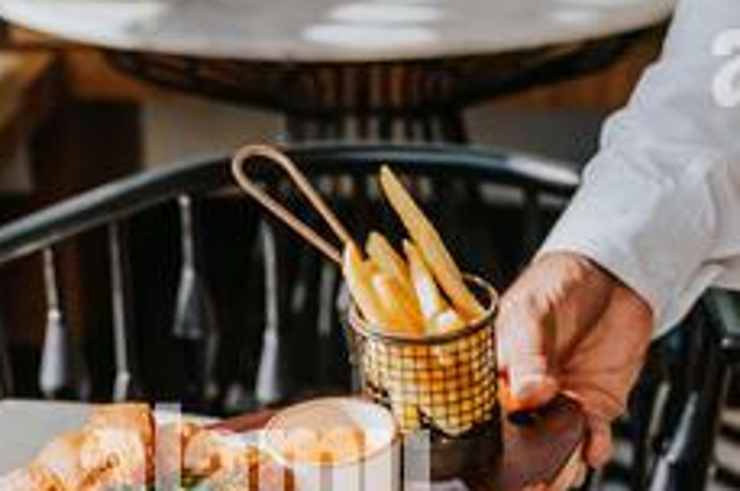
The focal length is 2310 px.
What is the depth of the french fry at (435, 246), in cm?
159.1
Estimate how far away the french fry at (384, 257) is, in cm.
160.0
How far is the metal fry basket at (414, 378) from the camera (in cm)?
154.8
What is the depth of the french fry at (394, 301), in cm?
158.2
